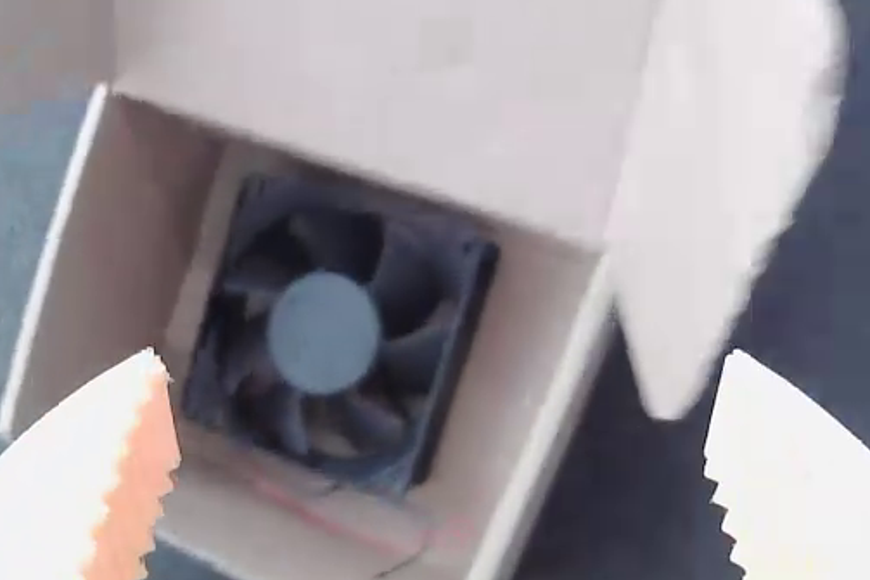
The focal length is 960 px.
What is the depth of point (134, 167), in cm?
31.2
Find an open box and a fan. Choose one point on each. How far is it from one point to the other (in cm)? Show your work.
Open box: at (57, 265), depth ≈ 28.9 cm
Fan: at (329, 335), depth ≈ 34.0 cm
Offset across the image ≈ 8.9 cm
Depth offset = 34.0 − 28.9 = 5.1 cm
Total distance = √(offset across the image² + depth offset²) = √(8.9² + 5.1²) = 10.3 cm
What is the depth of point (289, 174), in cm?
36.3
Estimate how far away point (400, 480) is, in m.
0.33
